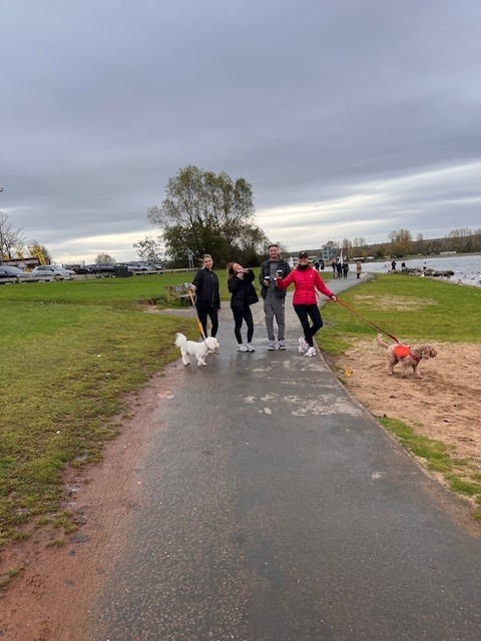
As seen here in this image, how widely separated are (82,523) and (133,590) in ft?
2.90

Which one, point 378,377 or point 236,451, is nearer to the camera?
point 236,451

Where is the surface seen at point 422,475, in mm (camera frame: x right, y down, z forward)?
(1601, 1363, 3832)

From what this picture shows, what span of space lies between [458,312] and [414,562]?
625 inches

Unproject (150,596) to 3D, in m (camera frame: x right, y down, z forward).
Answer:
(-0.52, 1.61, 2.54)

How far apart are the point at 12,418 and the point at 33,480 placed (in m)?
1.55

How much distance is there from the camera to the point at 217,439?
4.70 meters

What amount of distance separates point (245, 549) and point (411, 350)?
5501 mm

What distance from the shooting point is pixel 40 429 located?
4.82 metres

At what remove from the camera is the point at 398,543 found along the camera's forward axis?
2941 mm

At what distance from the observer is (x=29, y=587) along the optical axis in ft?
8.77

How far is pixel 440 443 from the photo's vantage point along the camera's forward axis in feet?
15.1

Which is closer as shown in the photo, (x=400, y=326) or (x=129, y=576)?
(x=129, y=576)

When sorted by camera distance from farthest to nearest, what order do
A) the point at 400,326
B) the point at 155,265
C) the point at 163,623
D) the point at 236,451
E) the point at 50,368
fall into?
1. the point at 155,265
2. the point at 400,326
3. the point at 50,368
4. the point at 236,451
5. the point at 163,623

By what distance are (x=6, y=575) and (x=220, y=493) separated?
1576mm

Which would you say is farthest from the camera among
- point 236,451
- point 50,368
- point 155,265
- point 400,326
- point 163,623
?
point 155,265

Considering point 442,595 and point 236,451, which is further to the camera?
point 236,451

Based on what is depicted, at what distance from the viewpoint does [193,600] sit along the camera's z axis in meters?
2.49

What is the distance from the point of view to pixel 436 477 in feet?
12.5

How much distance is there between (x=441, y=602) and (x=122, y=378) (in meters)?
5.62

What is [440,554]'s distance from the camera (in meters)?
2.82

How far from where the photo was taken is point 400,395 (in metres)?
6.49

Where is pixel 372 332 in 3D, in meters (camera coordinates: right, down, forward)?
(3.82, 0.33, 12.62)
